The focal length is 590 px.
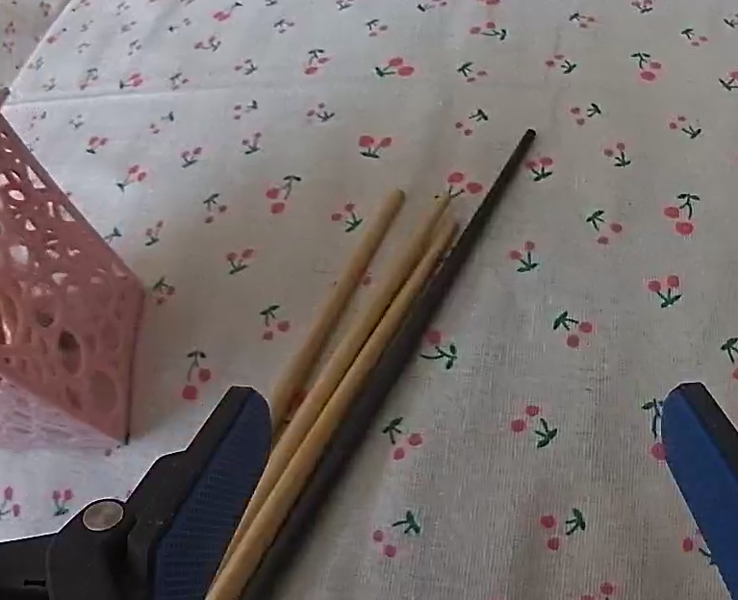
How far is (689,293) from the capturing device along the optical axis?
0.17 meters

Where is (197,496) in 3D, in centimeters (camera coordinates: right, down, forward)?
(-2.8, 3.1, 8.8)

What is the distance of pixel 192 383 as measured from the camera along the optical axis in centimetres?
19.7

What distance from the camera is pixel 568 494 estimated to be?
0.15m

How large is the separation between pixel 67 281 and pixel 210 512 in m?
0.12

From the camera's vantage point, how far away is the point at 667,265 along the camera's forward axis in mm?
173

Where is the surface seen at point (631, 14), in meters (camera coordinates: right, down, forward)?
(0.118, -0.131, 0.230)

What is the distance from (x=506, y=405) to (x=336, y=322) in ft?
0.20

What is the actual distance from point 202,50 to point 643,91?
0.728ft

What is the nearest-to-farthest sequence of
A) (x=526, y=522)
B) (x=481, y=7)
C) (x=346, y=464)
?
1. (x=526, y=522)
2. (x=346, y=464)
3. (x=481, y=7)

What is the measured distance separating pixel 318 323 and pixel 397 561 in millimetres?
78

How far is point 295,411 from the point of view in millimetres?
182

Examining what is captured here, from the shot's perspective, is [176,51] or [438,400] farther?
[176,51]

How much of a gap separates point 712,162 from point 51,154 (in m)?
0.32

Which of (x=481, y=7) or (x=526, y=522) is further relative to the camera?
(x=481, y=7)

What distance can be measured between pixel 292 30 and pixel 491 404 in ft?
0.70

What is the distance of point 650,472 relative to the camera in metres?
0.15

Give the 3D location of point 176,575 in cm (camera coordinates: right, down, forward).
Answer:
(-2.9, 4.0, 7.7)

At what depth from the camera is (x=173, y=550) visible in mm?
78

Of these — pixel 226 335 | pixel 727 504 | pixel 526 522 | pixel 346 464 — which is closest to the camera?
pixel 727 504

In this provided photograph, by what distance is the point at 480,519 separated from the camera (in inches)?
6.04

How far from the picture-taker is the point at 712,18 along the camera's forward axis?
218 millimetres

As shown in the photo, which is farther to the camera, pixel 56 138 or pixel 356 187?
pixel 56 138
